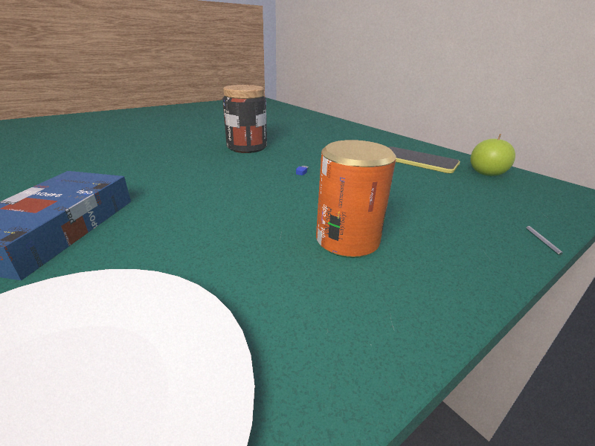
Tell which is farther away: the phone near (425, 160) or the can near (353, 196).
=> phone
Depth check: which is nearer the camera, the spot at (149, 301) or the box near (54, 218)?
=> spot at (149, 301)
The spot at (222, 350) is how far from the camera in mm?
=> 225
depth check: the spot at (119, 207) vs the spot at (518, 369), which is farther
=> spot at (518, 369)
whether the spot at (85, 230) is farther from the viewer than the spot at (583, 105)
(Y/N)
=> N
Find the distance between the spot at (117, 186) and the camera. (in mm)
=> 415
